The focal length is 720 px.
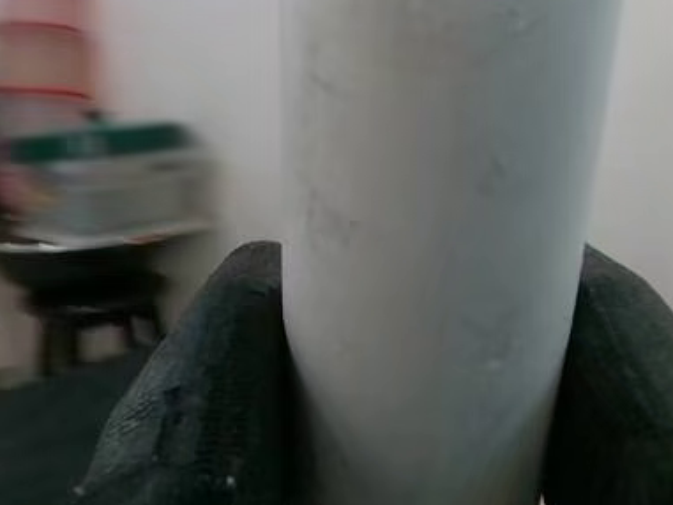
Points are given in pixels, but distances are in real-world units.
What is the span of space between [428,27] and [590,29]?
0.044 ft

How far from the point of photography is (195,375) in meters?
0.07

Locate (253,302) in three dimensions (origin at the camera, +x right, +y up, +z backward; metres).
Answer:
(-0.008, -0.005, -0.073)

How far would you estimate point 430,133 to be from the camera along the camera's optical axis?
0.06 meters

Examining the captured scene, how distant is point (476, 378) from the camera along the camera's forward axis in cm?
6.5

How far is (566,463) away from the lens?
2.80 inches

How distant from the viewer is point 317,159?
6.1 cm

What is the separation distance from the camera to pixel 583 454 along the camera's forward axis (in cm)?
6.7

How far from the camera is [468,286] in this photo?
0.06 metres

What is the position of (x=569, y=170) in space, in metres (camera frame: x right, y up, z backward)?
(0.020, 0.007, -0.060)

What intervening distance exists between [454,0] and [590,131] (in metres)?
0.02

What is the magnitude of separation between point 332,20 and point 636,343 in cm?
4.0

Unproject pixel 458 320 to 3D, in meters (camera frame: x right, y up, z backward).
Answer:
(0.010, -0.006, -0.062)

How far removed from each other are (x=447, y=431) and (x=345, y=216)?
23 millimetres

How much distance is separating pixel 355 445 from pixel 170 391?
0.02 metres

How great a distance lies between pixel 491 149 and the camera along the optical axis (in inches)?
2.22

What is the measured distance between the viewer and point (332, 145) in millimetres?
60
